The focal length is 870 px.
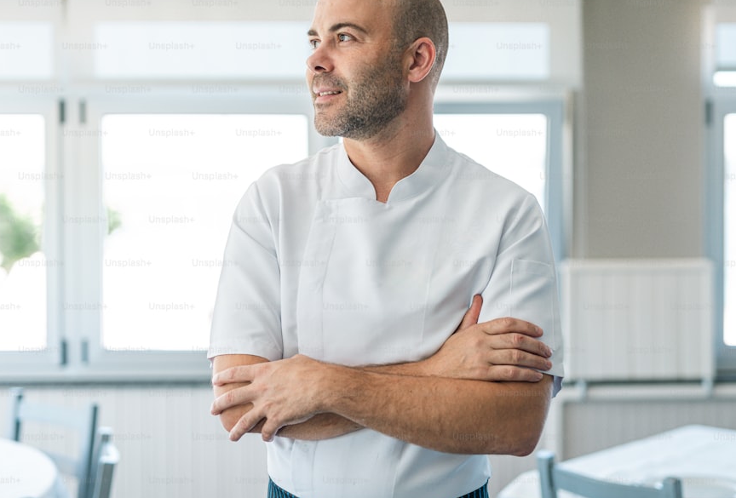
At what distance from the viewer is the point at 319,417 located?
3.95 feet

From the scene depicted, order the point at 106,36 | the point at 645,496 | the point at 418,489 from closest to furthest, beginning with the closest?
the point at 418,489 < the point at 645,496 < the point at 106,36

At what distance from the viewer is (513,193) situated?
1.29 m

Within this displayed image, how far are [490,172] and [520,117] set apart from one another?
7.41 feet

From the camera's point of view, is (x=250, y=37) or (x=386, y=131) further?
(x=250, y=37)

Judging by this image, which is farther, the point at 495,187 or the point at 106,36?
the point at 106,36

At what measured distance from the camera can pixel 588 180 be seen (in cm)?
348

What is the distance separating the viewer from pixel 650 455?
2.44m

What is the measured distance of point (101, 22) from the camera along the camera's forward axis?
3.36 m

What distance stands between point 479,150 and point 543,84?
0.36 meters

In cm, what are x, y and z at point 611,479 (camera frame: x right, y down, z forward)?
(63, 59, 224)

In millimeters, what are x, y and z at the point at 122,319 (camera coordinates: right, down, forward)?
(-988, 284, 3510)

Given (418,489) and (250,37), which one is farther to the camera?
(250,37)

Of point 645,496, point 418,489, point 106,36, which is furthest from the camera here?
point 106,36

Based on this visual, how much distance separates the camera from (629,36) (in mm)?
3458

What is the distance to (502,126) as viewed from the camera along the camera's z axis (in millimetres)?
3516

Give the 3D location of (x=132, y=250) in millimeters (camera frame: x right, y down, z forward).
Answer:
(-943, 7, 3493)

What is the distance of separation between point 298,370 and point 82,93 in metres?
2.55

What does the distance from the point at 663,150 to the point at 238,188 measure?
5.65 ft

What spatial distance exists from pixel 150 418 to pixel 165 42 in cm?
146

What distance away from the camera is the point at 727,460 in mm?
2376

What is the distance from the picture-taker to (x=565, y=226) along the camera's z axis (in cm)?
352

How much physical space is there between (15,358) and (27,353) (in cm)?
5
